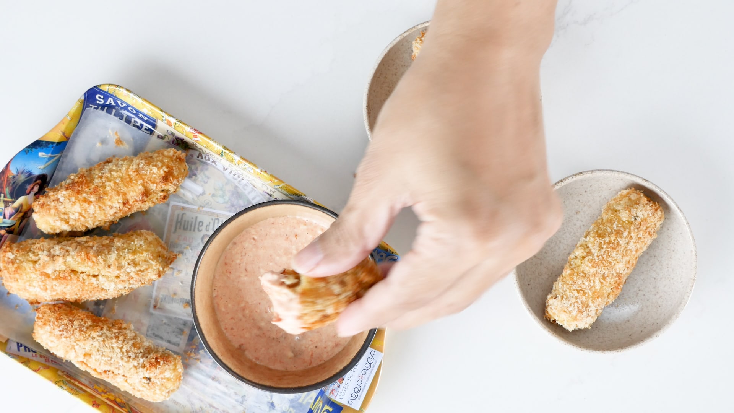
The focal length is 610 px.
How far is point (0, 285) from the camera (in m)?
0.383
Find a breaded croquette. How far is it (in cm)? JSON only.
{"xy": [109, 191], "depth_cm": 37.4}
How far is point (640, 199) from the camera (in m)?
0.371
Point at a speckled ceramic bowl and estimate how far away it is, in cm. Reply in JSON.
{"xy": [643, 282], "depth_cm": 38.5}
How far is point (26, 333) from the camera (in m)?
0.384
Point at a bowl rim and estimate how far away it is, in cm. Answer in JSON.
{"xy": [207, 343], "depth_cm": 35.5}
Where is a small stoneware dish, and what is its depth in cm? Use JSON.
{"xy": [217, 332], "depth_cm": 37.1}
